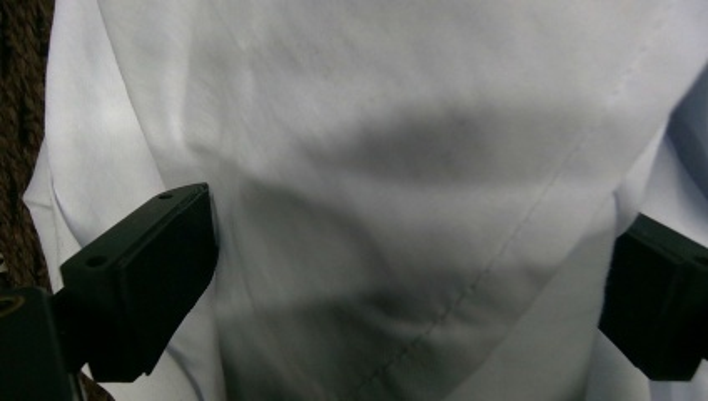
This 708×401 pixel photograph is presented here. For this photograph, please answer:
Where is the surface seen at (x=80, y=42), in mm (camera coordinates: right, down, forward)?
(-73, -42, 96)

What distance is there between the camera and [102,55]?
9.7cm

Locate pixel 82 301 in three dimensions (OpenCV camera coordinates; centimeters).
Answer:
(-4.5, 1.7, 6.0)

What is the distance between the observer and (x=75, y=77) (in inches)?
3.88

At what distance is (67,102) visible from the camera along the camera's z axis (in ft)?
0.365

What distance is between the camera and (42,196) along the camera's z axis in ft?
0.376

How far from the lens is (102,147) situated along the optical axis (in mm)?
99

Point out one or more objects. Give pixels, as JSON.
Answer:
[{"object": "white cloth", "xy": [401, 192]}]

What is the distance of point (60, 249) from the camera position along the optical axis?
0.101 metres

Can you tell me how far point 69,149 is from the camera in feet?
0.371

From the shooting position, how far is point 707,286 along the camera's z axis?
62 millimetres
